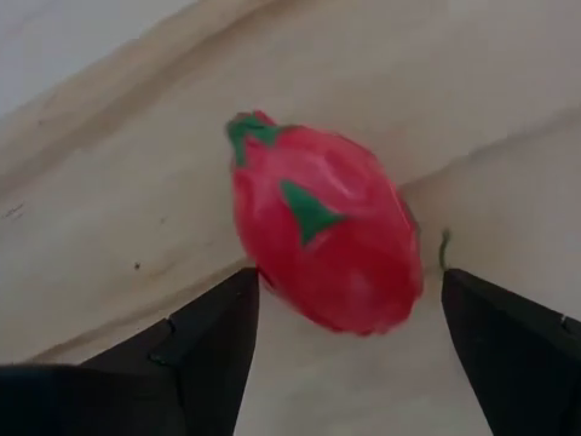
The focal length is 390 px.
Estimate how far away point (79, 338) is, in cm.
15.5
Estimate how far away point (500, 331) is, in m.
0.080
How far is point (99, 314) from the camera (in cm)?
15.3
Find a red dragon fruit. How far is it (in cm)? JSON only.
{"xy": [328, 237], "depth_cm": 9.7}
